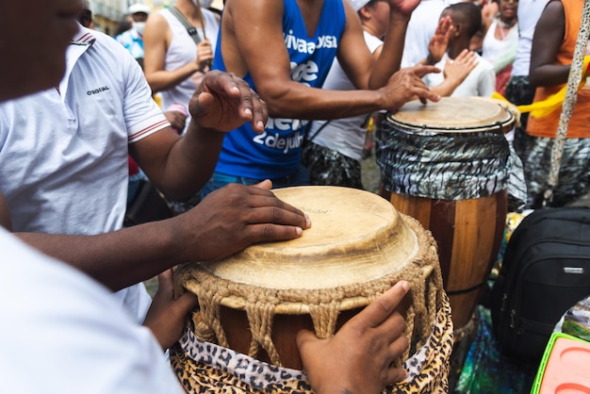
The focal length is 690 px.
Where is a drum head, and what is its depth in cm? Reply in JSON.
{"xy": [326, 244], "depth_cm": 102.1}
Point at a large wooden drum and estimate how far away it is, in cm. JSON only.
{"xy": [450, 185], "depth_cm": 155.0}
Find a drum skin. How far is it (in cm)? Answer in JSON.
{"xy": [317, 277], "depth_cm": 99.9}
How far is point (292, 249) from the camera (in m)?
1.018
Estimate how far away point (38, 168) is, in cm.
113.7
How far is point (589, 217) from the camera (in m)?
1.583
